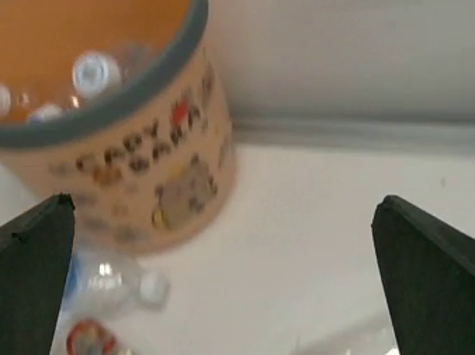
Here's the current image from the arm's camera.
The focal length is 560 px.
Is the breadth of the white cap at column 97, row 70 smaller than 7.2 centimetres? Yes.
